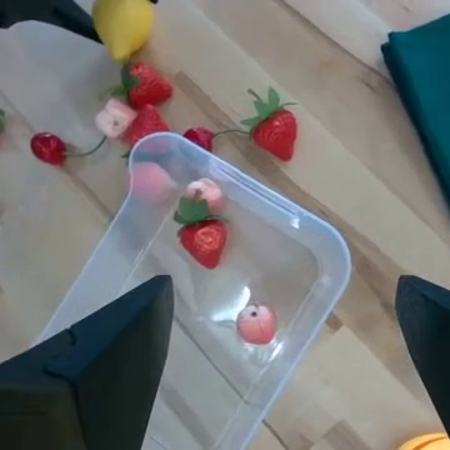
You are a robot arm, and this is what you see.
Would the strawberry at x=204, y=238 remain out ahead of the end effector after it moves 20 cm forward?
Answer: no
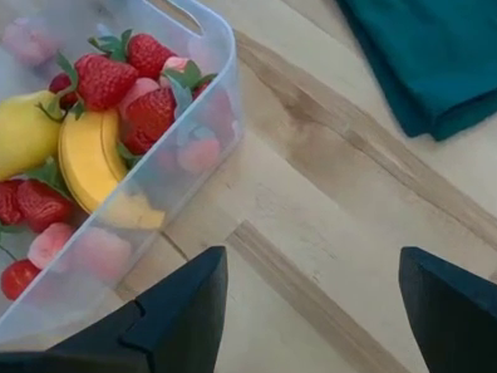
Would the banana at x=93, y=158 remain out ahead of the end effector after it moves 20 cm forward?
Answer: no
